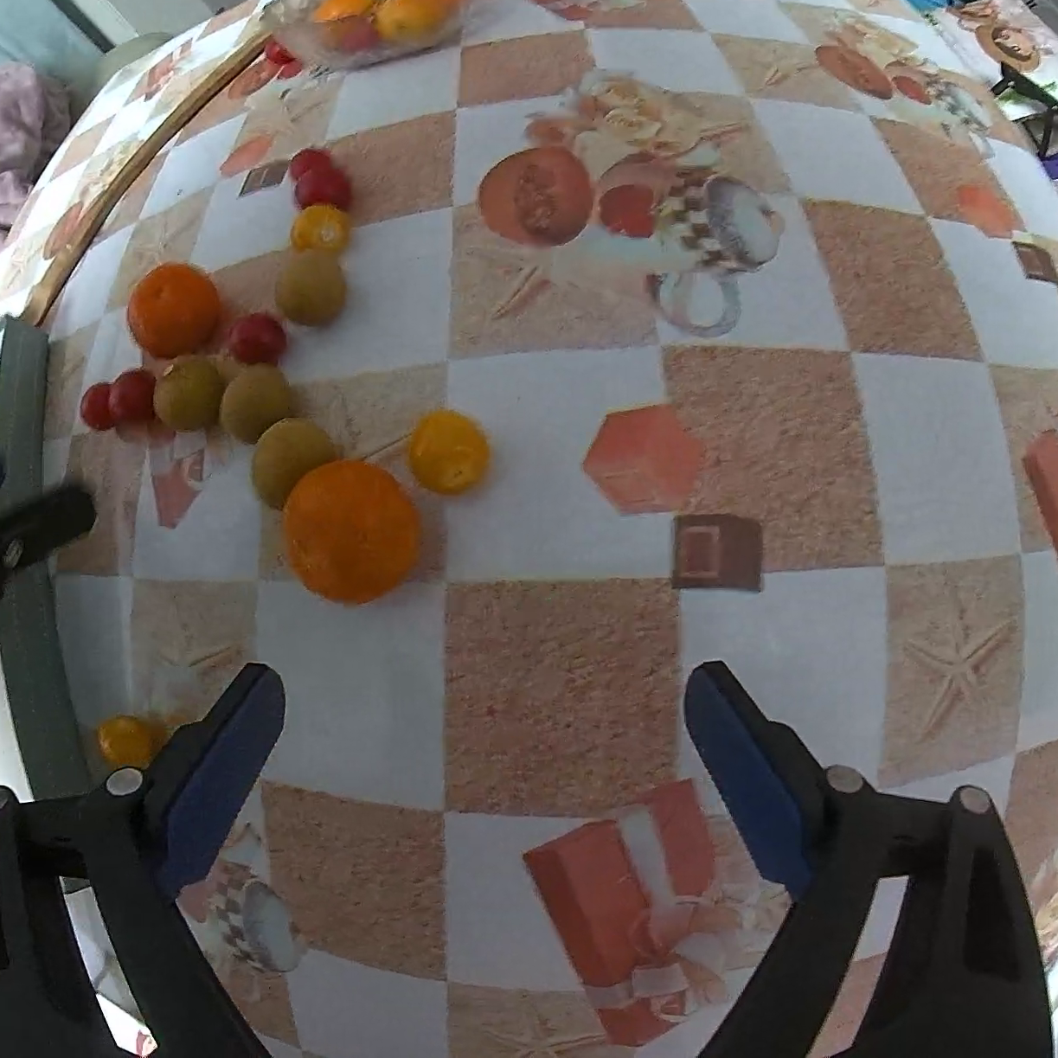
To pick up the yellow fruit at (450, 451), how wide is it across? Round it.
2 cm.
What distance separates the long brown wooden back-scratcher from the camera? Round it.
22 cm.
